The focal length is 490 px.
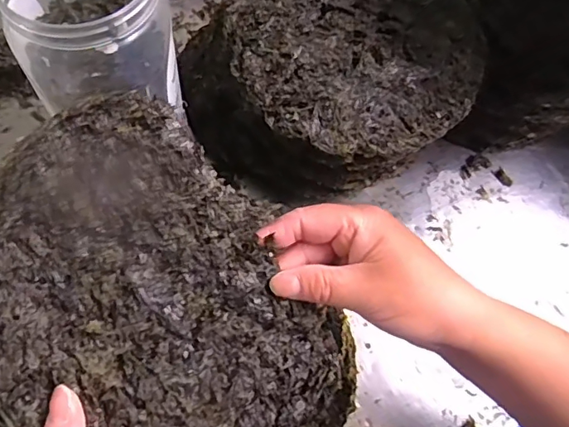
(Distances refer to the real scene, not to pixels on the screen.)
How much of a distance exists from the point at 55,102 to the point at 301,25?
21.1 cm

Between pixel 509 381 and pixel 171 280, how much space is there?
196 millimetres

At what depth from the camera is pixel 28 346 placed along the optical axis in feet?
0.764

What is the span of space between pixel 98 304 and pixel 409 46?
0.318 m

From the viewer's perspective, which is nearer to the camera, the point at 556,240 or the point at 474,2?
the point at 474,2

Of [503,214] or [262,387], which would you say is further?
[503,214]

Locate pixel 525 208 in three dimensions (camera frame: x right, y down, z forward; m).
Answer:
(0.249, -0.006, 0.522)

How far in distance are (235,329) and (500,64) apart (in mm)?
340

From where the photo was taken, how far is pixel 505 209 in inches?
20.51

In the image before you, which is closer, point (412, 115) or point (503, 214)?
point (412, 115)

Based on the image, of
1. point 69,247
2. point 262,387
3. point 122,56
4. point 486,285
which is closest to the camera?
point 69,247

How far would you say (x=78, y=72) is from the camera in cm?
37.9

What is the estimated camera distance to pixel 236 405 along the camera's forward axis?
26.9cm

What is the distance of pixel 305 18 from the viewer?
1.363 feet

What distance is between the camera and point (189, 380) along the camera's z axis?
10.20 inches

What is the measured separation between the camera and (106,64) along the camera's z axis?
1.268ft

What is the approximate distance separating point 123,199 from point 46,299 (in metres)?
0.061

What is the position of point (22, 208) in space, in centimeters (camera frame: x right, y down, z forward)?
(-13.0, -0.2, 23.6)

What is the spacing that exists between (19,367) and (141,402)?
0.062 m

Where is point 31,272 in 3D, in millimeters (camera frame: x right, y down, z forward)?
(-126, 29, 237)

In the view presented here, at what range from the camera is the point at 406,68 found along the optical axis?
1.320ft

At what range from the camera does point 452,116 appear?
0.393 metres

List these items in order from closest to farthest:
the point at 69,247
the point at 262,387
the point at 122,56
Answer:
the point at 69,247
the point at 262,387
the point at 122,56
